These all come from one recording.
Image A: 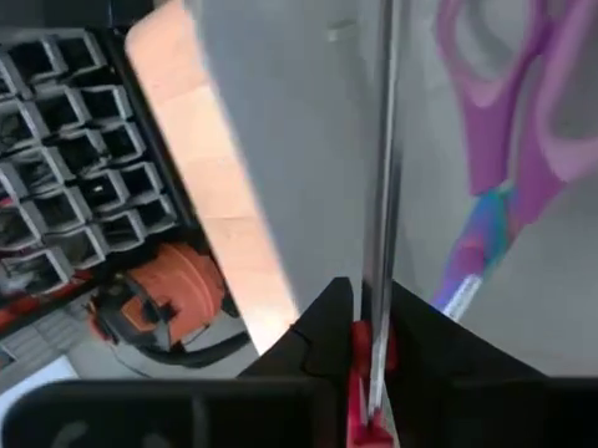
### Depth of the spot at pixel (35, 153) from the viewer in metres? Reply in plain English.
The spot at pixel (35, 153) appears at a camera distance of 1.51 metres.

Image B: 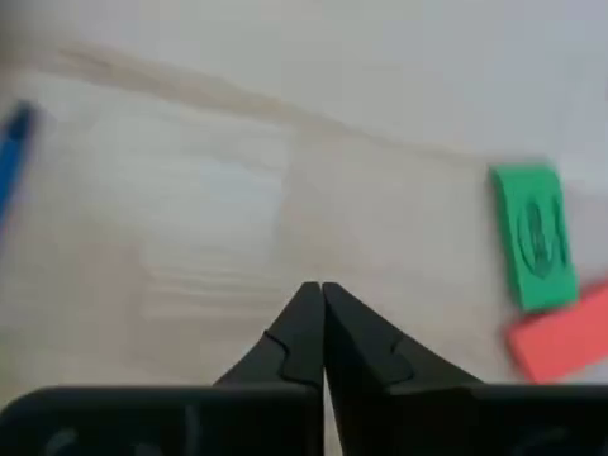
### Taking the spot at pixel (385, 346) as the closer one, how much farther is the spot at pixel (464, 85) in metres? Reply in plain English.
Taking the spot at pixel (385, 346) as the reference, the spot at pixel (464, 85) is farther away by 0.08 metres.

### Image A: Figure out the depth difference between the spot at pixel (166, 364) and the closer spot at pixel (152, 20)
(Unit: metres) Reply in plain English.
With the spot at pixel (152, 20) set to zero depth, the spot at pixel (166, 364) sits at 1.82 metres.

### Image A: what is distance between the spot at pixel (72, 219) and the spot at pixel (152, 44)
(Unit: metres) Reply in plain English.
distance from the spot at pixel (72, 219) to the spot at pixel (152, 44) is roughly 1.54 metres

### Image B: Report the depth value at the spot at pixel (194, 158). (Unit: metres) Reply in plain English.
As far as I can tell, the spot at pixel (194, 158) is 0.14 metres from the camera.

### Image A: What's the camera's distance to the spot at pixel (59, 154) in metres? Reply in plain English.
The camera is separated from the spot at pixel (59, 154) by 1.56 metres.

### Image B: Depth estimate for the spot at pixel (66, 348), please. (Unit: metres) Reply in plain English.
The range from the camera to the spot at pixel (66, 348) is 0.14 metres.

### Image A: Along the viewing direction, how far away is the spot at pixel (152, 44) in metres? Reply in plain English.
The distance from the camera to the spot at pixel (152, 44) is 0.27 metres.

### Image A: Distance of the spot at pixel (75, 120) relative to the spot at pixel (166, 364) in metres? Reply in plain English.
From the spot at pixel (166, 364) to the spot at pixel (75, 120) it is 1.22 metres.

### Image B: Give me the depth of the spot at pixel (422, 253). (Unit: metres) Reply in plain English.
In camera coordinates, the spot at pixel (422, 253) has a depth of 0.14 metres.

